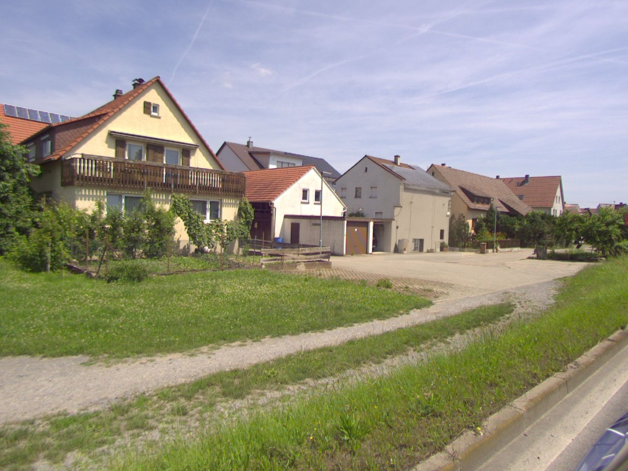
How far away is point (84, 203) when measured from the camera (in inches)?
691

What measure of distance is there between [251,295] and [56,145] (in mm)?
16341

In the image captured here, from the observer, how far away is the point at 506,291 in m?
12.8

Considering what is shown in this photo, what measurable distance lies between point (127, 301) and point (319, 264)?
10.5m

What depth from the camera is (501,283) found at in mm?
14788

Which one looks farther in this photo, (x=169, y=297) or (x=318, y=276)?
(x=318, y=276)

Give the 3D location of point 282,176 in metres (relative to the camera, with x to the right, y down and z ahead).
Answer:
(-2.59, -4.70, 33.46)

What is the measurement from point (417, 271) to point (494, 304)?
746 centimetres

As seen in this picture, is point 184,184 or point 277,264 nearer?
point 277,264

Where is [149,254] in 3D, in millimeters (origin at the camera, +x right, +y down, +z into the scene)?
(-7611, 841, 18481)

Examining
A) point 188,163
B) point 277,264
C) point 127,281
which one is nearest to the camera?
point 127,281

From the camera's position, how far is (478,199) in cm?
5648

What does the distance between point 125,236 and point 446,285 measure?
13.1 meters

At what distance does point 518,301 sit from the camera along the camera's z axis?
11042 mm

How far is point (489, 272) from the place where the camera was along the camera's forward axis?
18718 millimetres

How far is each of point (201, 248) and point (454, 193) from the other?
41992 mm

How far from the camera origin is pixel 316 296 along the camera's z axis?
9.95 m

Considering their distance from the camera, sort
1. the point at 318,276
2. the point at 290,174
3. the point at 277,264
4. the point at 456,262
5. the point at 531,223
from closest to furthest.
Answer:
the point at 318,276 → the point at 277,264 → the point at 456,262 → the point at 290,174 → the point at 531,223

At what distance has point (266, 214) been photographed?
30916 mm

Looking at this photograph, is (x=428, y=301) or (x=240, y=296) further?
(x=428, y=301)

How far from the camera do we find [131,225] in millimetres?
17398

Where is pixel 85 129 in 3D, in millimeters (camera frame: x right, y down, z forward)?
(-11882, -5306, 20482)

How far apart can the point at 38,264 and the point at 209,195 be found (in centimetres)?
1032
